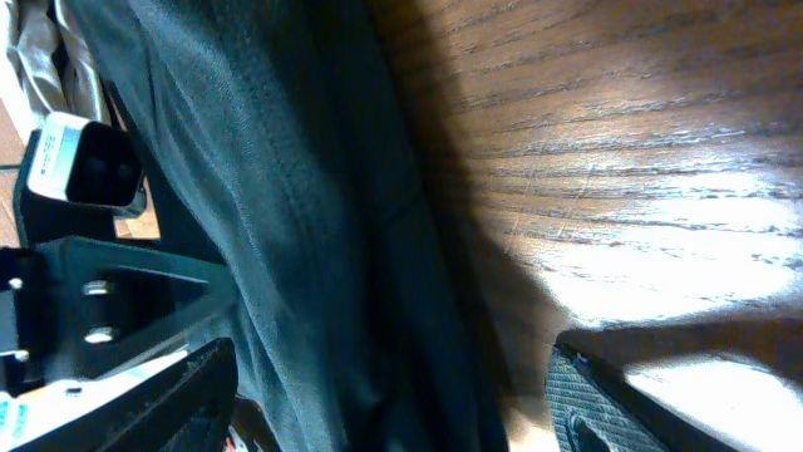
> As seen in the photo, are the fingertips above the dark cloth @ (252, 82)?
No.
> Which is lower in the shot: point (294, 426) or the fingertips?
Point (294, 426) is lower in the shot.
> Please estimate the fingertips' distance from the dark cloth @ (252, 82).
Something like 0.075 m.
